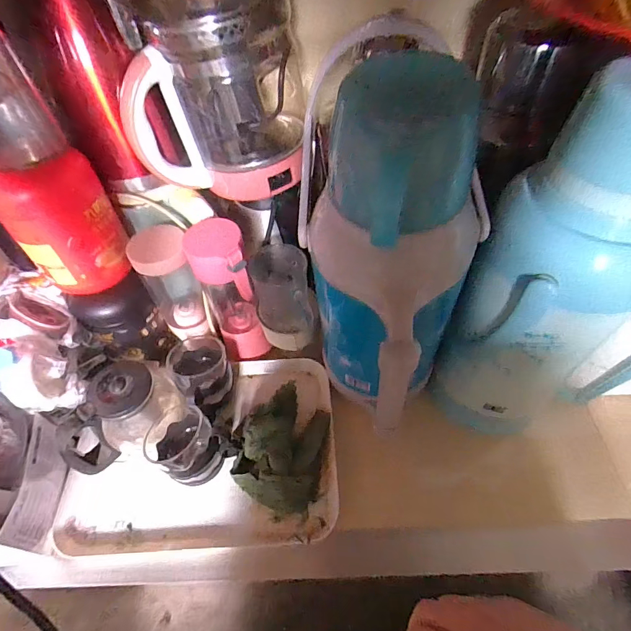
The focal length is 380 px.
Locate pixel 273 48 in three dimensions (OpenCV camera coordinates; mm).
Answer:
(-44, -280, 402)

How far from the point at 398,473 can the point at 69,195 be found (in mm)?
684

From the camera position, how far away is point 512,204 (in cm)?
34.5

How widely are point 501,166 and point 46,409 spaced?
2.007 feet

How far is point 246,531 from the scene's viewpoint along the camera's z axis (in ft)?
1.546

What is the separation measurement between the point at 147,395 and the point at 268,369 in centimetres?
18.3

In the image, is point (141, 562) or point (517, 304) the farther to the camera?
point (141, 562)

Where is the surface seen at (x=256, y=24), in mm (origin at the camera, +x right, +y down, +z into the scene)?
(-59, -290, 383)

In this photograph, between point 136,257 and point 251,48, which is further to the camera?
point 136,257

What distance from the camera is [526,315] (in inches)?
13.79

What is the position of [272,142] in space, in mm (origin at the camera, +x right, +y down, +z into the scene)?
(-56, -225, 501)

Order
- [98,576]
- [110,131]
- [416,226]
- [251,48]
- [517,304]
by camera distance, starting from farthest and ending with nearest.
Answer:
[98,576], [110,131], [251,48], [517,304], [416,226]

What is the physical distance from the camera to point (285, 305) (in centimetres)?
53.0

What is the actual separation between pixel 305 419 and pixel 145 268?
292 millimetres

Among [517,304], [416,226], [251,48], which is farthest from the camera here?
[251,48]

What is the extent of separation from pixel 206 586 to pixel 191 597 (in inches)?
0.88

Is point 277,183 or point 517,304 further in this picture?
point 277,183

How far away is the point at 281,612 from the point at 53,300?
51.7 centimetres

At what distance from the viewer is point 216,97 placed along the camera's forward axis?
422 mm

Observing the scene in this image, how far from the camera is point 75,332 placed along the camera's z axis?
19.95 inches

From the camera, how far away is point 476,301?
1.327 feet

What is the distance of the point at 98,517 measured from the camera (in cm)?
48.2

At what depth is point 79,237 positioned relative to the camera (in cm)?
43.0
